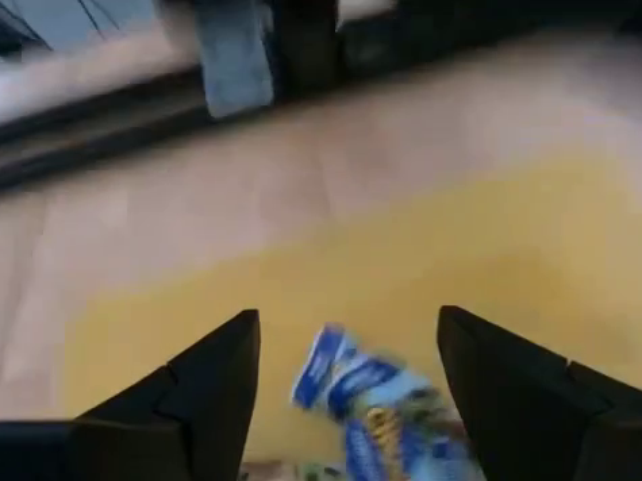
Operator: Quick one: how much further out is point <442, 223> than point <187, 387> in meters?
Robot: 0.184 metres
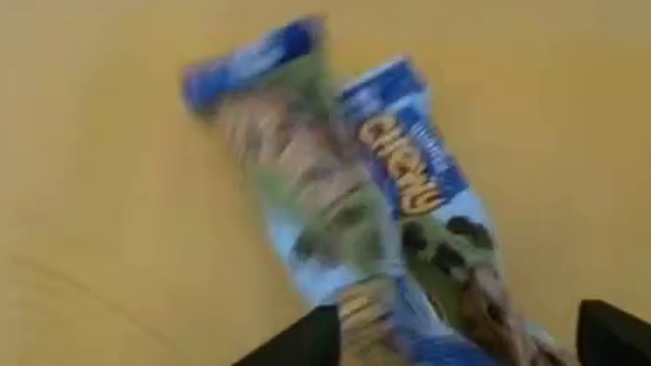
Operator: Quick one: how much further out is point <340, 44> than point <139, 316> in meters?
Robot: 0.025 metres
